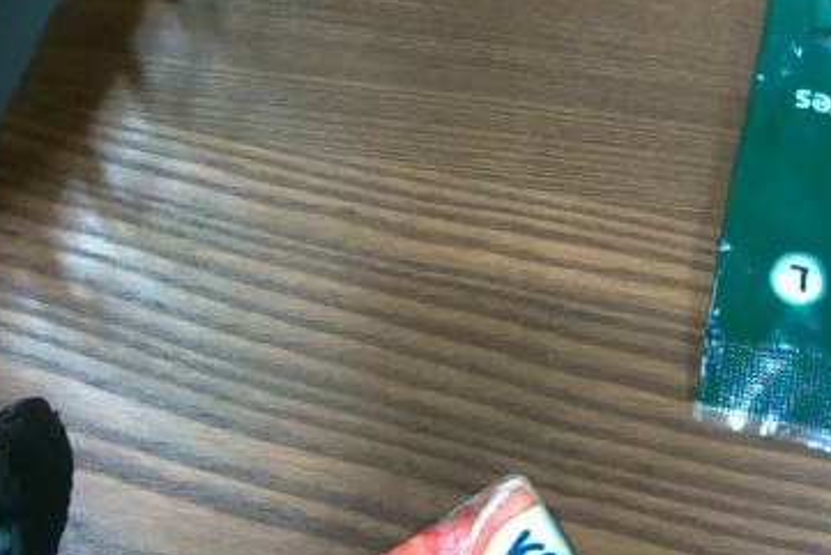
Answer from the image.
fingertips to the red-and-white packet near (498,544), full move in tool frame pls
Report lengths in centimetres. Looks like 0.2 centimeters to the right, 8.3 centimeters down and 4.8 centimeters forward.
